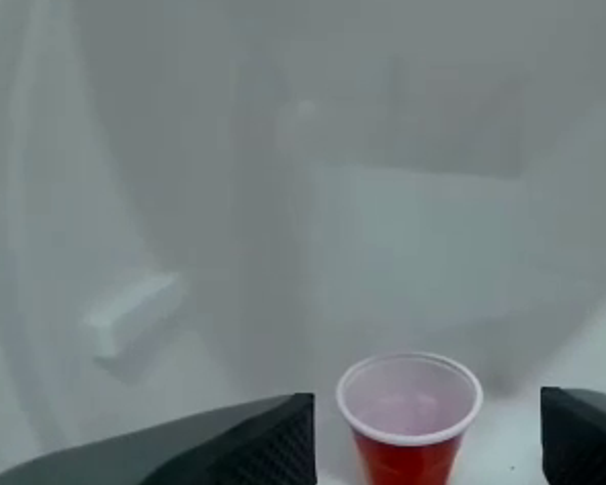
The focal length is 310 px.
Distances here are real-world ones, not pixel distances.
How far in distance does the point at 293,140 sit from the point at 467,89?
182 millimetres

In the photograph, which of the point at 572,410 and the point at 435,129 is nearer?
the point at 572,410

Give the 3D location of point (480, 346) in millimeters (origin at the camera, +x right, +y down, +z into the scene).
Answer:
(182, 117, 283)

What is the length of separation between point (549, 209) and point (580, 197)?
3.5cm

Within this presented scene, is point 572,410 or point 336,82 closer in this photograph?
point 572,410

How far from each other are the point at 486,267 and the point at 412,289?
3.20 inches

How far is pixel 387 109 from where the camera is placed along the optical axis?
283 mm

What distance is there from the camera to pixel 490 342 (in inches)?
10.92

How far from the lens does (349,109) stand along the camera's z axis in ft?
0.976

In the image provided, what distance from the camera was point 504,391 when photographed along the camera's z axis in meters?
0.270

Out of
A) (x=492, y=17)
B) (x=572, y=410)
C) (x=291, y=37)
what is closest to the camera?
(x=572, y=410)

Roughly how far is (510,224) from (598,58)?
198 mm

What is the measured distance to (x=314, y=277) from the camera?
0.342 meters

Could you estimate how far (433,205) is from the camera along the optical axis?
0.283m

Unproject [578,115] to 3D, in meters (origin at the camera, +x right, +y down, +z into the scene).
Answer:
(0.248, -0.129, 0.200)

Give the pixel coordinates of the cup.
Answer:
[408,459]

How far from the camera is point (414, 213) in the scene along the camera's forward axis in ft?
0.956

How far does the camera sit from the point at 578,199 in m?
0.213
